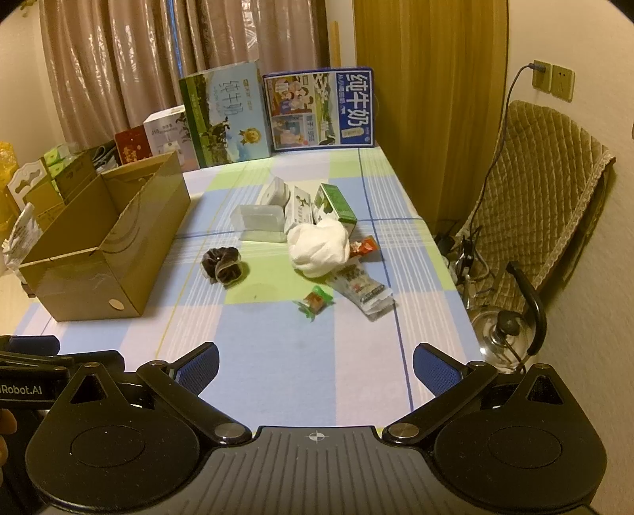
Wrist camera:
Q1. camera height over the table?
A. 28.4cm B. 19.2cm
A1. A

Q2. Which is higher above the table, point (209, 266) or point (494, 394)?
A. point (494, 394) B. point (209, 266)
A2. A

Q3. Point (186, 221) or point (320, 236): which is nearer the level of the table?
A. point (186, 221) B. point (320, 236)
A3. A

